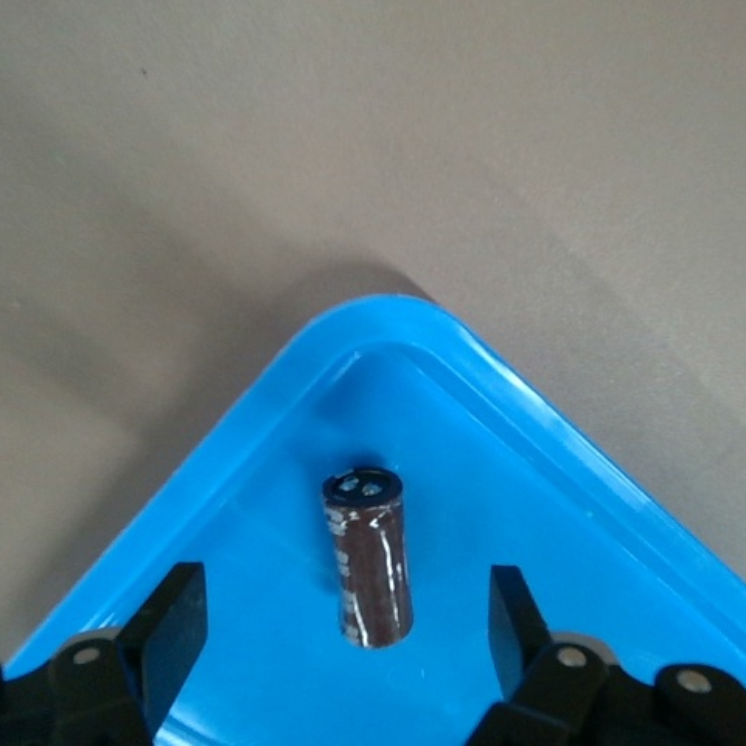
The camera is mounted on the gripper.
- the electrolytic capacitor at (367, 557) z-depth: 207 millimetres
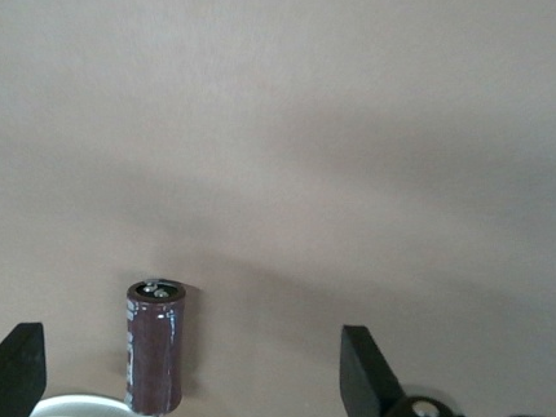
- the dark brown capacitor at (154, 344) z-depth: 243 millimetres
